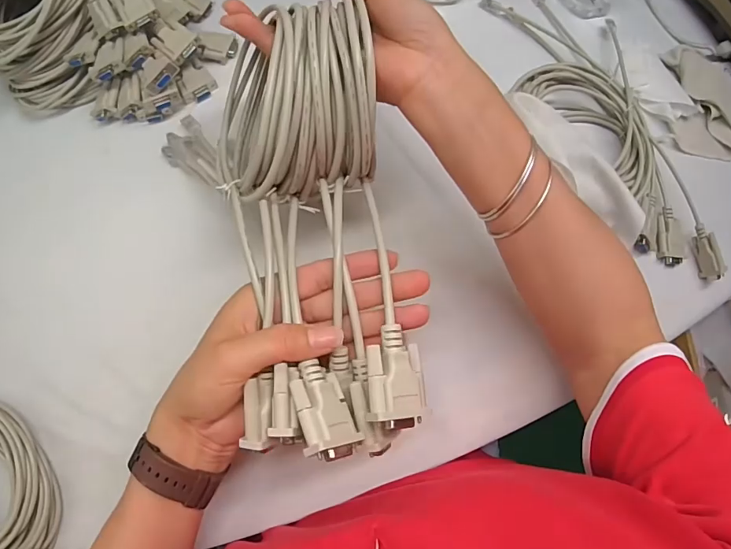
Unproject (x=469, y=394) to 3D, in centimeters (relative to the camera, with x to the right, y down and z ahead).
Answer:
(8.7, 9.3, 37.9)

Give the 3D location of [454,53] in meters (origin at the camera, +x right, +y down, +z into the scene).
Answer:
(0.057, -0.127, 0.259)

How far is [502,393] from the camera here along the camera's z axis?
1.256ft

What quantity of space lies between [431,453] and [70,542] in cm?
31.8

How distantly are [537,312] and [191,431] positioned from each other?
0.23 m

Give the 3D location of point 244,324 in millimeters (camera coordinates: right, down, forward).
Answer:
(-66, 27, 259)

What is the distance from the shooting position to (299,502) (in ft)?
1.11

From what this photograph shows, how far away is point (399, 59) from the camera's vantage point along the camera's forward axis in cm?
25.8

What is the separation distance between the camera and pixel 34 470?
300mm

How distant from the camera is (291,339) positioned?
247 mm

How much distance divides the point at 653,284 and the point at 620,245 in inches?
6.38

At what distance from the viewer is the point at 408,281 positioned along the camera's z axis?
0.27 m

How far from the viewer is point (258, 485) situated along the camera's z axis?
1.122ft

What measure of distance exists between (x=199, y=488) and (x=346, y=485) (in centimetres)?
12.5

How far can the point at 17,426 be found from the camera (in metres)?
0.30

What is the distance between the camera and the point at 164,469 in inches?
9.98
